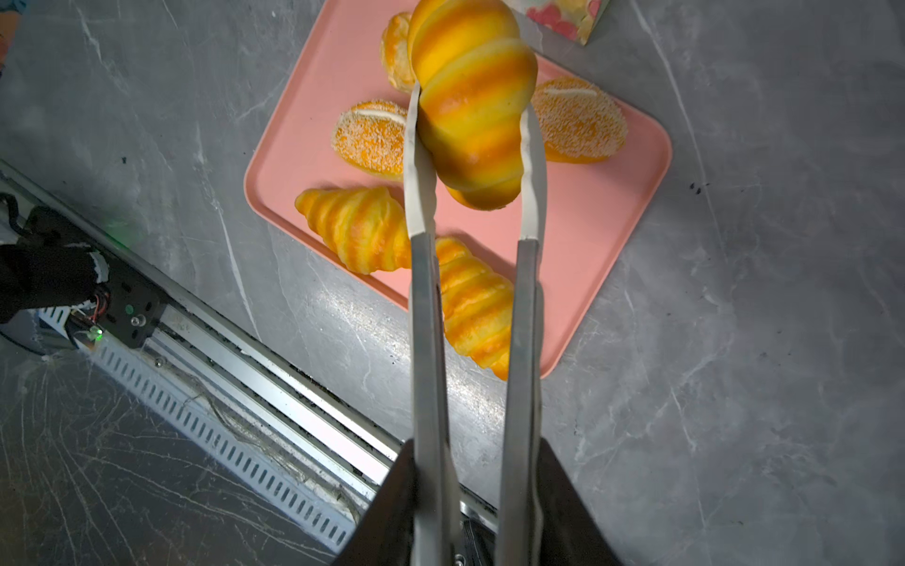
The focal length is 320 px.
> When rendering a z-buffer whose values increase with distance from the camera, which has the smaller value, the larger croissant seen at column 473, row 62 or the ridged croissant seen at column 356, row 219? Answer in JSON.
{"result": "the larger croissant"}
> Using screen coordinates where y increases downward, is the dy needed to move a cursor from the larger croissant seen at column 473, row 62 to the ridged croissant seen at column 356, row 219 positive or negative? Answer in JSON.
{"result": "positive"}
